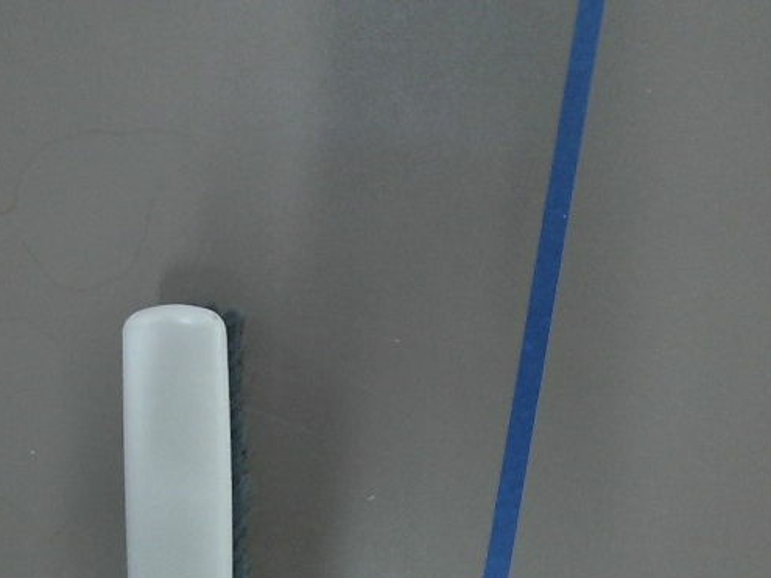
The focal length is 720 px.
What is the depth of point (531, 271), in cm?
29.4
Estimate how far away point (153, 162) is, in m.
0.31
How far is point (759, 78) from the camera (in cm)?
28.2
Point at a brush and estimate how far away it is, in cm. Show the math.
Location: (176, 530)
Endpoints: (125, 527), (231, 525)
Size in the image = sqrt((231 - 125)**2 + (527 - 525)**2) = 106 px
Physical size ~ 4.1 cm
Depth = focal length * physical size / size in the image = 720 * 4.1 / 106 = 27.8 cm
